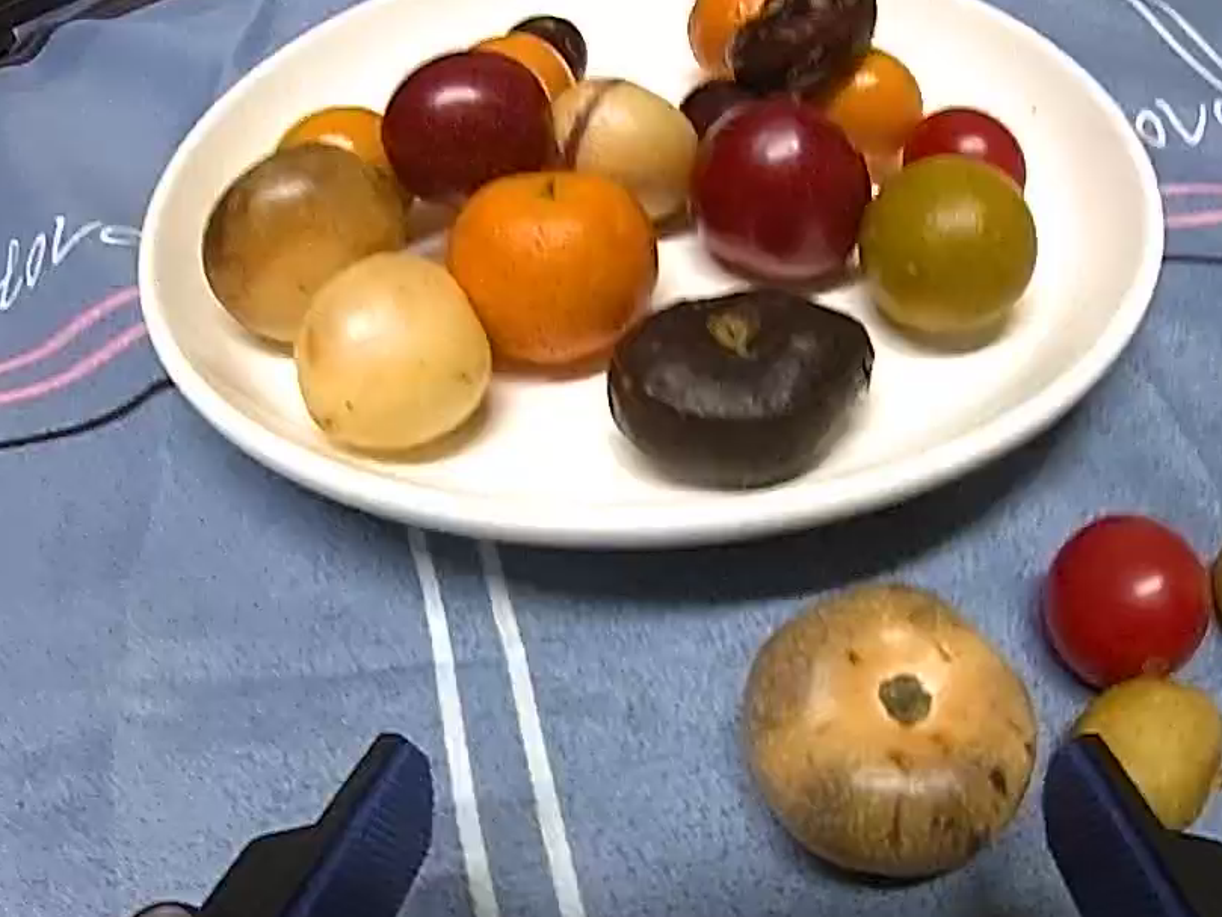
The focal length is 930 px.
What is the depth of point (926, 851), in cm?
11.9
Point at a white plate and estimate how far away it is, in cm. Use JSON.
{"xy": [1053, 381], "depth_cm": 15.9}
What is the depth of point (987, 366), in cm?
19.4
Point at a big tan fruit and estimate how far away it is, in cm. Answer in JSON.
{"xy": [888, 728], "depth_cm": 12.5}
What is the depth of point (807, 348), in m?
0.167
